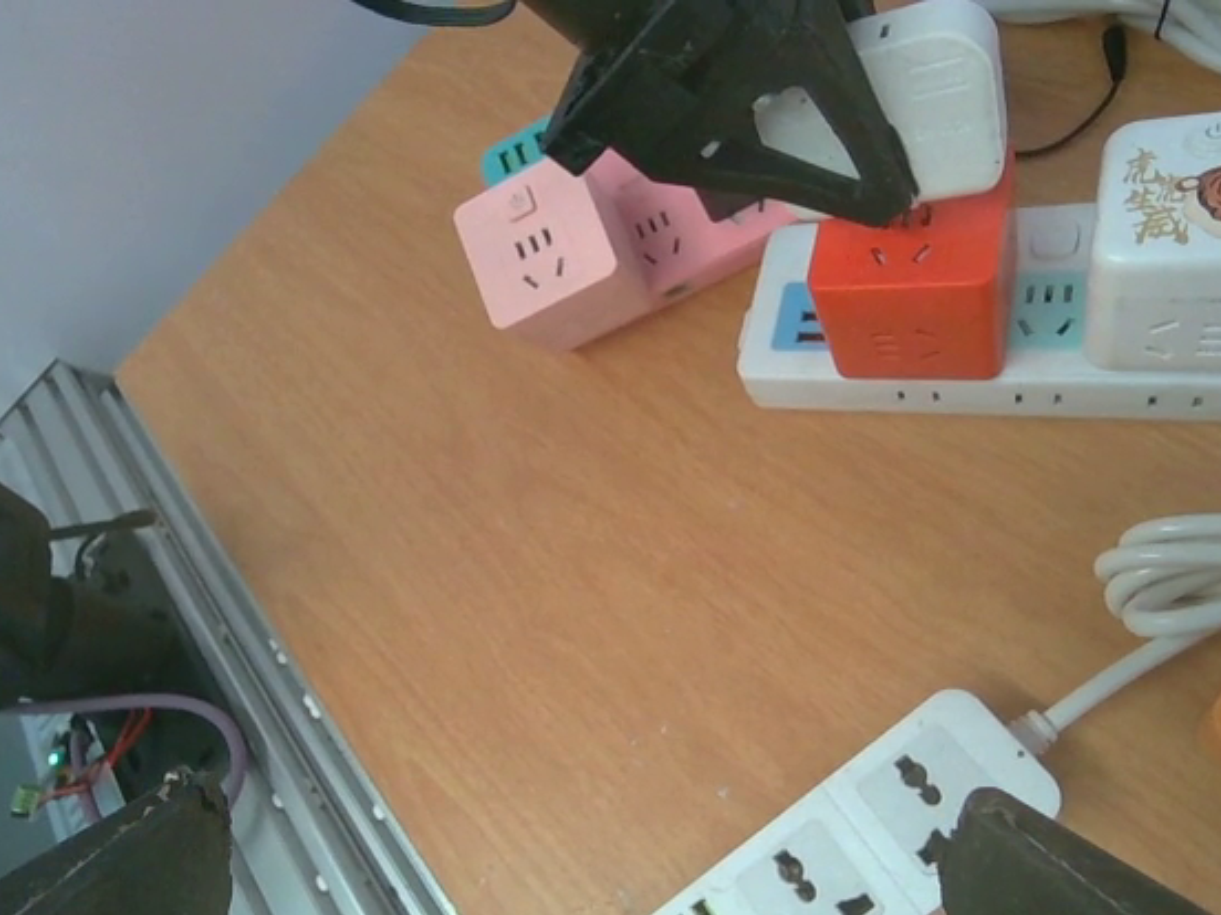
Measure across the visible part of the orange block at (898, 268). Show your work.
True size ≈ 6.2 cm
Edge pixels: (810, 268), (1011, 268)
Size in pixels = 1011 − 810 = 201 px
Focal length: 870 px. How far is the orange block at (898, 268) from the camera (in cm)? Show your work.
Distance = focal length × true size ÷ size in pixels = 870 × 6.2 ÷ 201 = 26.8 cm
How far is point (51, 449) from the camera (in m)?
0.622
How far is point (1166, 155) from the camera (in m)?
0.254
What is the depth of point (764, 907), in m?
0.275
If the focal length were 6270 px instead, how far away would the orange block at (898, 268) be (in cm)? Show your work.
Distance = focal length × true size ÷ size in pixels = 6270 × 6.2 ÷ 201 = 193.4 cm
